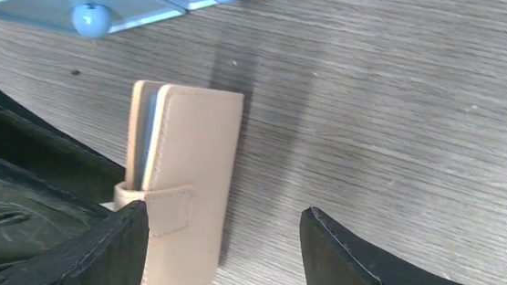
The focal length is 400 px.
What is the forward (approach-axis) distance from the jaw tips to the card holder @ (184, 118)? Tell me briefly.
1.5 inches ahead.
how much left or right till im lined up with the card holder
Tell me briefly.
Around 0.6 inches to the left.
